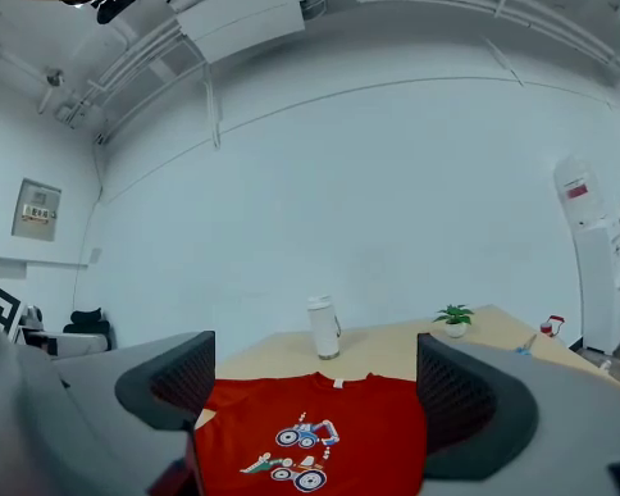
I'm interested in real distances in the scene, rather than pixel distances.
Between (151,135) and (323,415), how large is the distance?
7.640 feet

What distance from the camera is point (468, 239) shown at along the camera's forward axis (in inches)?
33.42

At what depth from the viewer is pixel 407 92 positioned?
0.986 m

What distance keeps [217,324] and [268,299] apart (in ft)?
1.250

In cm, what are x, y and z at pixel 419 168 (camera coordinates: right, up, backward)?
(60.1, 43.2, -93.3)

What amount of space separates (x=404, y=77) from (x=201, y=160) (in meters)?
1.557

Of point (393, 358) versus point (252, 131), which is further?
point (252, 131)

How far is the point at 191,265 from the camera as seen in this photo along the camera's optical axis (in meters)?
1.127

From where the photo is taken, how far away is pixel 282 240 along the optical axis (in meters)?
1.030

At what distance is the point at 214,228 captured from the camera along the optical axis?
1120 mm

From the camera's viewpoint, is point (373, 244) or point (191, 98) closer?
point (373, 244)

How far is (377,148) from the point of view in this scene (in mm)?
988

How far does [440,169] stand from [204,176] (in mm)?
1474

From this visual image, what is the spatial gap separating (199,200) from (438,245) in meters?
1.453

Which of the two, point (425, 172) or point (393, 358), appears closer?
point (393, 358)

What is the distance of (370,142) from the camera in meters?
0.998

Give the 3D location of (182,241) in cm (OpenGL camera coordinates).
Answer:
(-85.4, 3.9, -116.1)

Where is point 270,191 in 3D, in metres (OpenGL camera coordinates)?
(-0.225, 0.324, -1.074)

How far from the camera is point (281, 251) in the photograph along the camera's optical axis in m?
1.025

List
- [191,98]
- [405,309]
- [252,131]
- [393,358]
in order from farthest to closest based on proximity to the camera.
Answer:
[191,98]
[252,131]
[405,309]
[393,358]

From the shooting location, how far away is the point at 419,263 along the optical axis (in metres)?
0.888

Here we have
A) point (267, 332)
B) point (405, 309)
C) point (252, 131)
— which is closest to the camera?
point (405, 309)

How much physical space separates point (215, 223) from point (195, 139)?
2.510 feet
